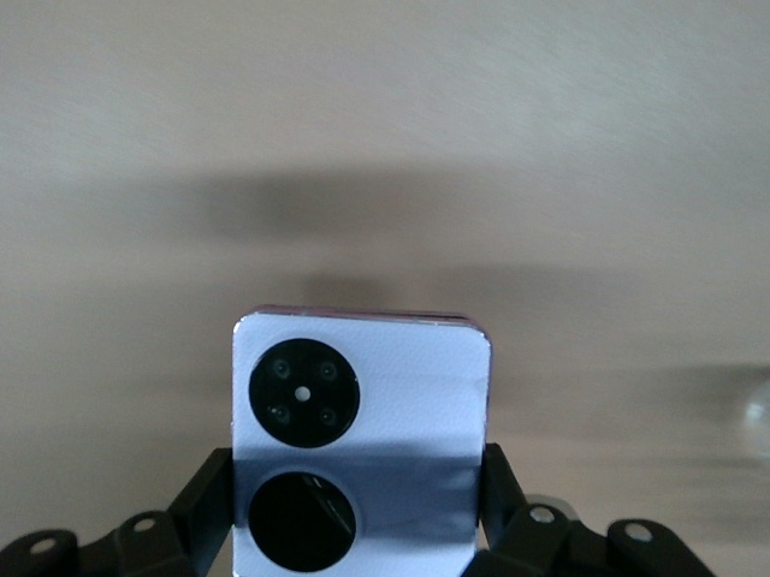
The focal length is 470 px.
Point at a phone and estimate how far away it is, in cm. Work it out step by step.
Position in the image: (359, 408)
Edge pixels: (232, 441), (484, 441)
Size in pixels = 484 - 232 = 252 px
Actual size ≈ 7.0 cm
Distance from the camera = focal length × actual size / size in pixels = 470 × 7.0 / 252 = 13.1 cm
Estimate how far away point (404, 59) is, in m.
0.19
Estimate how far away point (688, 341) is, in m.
0.21
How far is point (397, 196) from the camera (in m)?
0.21
